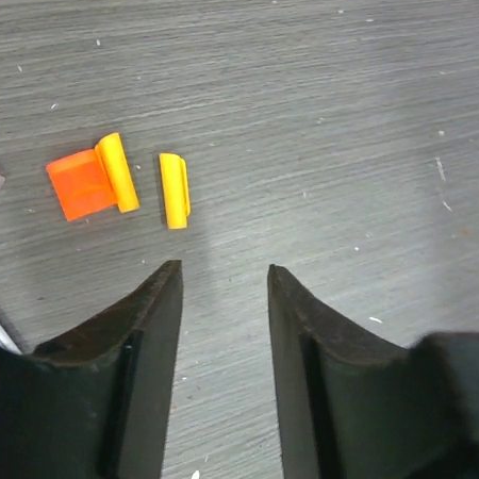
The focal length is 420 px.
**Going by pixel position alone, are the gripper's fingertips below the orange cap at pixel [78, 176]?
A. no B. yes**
B.

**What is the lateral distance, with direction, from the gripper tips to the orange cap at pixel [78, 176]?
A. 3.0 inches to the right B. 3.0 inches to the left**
B.

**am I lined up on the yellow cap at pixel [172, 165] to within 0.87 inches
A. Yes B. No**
B.

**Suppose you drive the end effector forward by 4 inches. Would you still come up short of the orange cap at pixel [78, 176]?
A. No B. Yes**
A.

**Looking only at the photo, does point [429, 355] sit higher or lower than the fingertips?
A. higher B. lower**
B.

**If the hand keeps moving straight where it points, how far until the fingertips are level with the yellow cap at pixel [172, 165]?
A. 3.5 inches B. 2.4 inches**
A.

